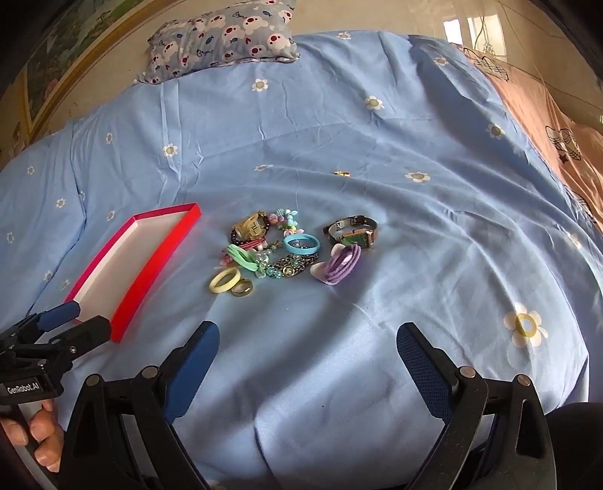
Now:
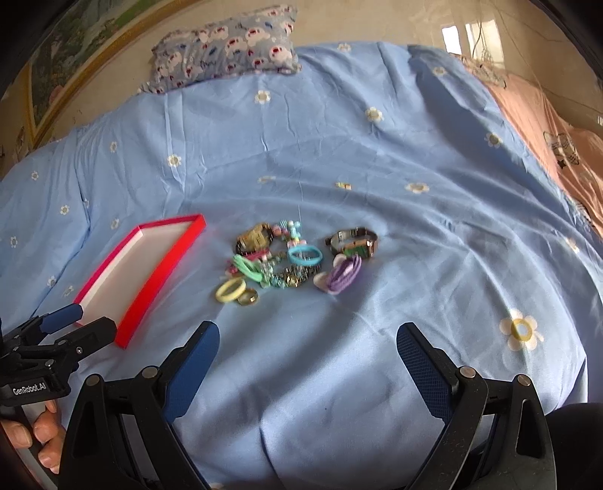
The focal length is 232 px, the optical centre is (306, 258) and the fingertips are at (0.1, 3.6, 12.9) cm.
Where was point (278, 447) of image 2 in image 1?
[273, 446]
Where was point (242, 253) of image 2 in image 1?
[237, 242]
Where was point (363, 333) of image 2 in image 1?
[362, 326]
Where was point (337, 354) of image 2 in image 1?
[335, 348]
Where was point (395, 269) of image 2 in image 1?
[395, 259]
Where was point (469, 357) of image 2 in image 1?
[472, 352]
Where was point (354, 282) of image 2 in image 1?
[353, 272]
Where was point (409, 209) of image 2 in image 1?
[410, 197]
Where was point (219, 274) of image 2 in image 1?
[213, 264]
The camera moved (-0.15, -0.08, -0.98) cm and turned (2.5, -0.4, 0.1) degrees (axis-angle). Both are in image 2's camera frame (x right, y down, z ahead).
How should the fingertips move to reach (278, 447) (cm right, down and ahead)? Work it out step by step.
Same point in image 1: (273, 446)
Lens distortion: noticeable, but triangulation still works here
With the camera's turn undone = (273, 446) rotated by (-2.5, 0.4, -0.1) degrees = (274, 463)
Disparity in y = 463 - 447 = 16 px
Pixels from centre = 463 - 258 = 205 px
Depth = (focal length * move down - pixels from centre * move ahead) / disparity = (232 * (-0.08) - 205 * (-0.98)) / 16 = (-18.56 - (-200.9)) / 16 = 182.34 / 16 = 11.4 cm
Right of the camera: about -1.8 cm
Down from the camera: about 12.5 cm
Offset = (right, down, depth) - fingertips = (-1.8, 12.5, 11.4) - (0.1, 3.6, 12.9) = (-1.9, 8.9, -1.5) cm
Between the fingers? no
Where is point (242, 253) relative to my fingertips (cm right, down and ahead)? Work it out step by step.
Same point in image 1: (237, 242)
Lens distortion: small
With the camera's turn undone = (237, 242) rotated by (-2.5, 0.4, -0.1) degrees = (239, 252)
Disparity in x = 239 - 242 = -3 px, too small to triangulate
Estimated depth: about 32.1 cm
Right of the camera: about -9.1 cm
Down from the camera: about -0.7 cm
Offset = (right, down, depth) - fingertips = (-9.1, -0.7, 32.1) - (0.1, 3.6, 12.9) = (-9.2, -4.3, 19.2) cm
Between the fingers? no
